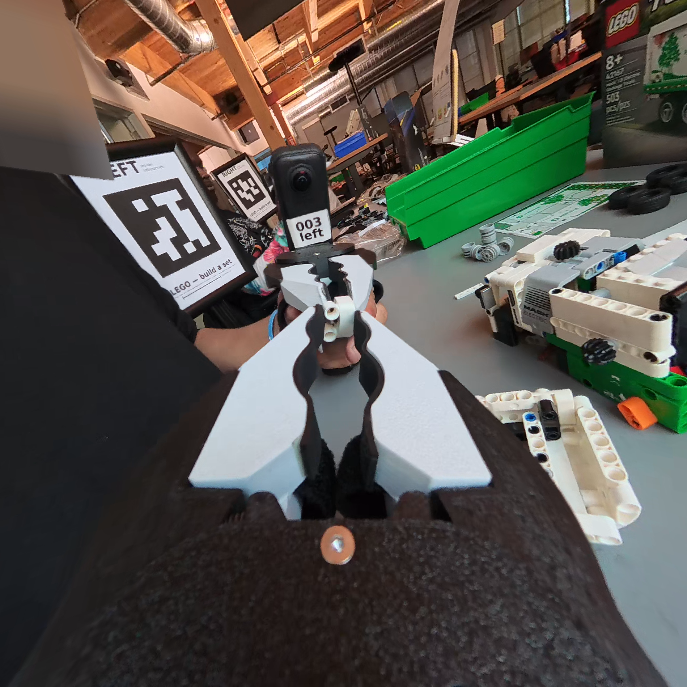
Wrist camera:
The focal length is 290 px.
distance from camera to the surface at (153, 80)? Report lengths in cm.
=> 377.1 cm or so.
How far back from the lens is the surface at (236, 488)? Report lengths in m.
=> About 0.062 m from the camera.
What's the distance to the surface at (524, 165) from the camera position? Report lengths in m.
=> Roughly 0.445 m.
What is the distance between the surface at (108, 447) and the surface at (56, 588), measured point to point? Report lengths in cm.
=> Straight line: 7.6 cm.
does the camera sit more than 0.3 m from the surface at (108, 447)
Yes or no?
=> no
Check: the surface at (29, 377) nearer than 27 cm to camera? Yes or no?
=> yes
